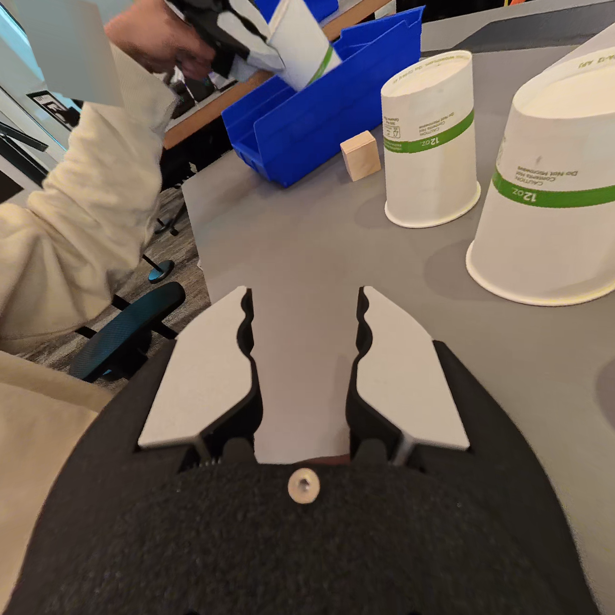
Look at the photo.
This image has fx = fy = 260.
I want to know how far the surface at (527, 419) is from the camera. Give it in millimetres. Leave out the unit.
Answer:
141
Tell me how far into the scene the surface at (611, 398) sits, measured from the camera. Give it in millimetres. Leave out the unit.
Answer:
133
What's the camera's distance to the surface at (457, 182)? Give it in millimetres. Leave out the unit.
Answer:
225
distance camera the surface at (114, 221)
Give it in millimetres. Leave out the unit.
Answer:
376
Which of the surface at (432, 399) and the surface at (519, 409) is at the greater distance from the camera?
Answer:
surface at (519, 409)
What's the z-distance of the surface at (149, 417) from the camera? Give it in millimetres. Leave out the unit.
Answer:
65
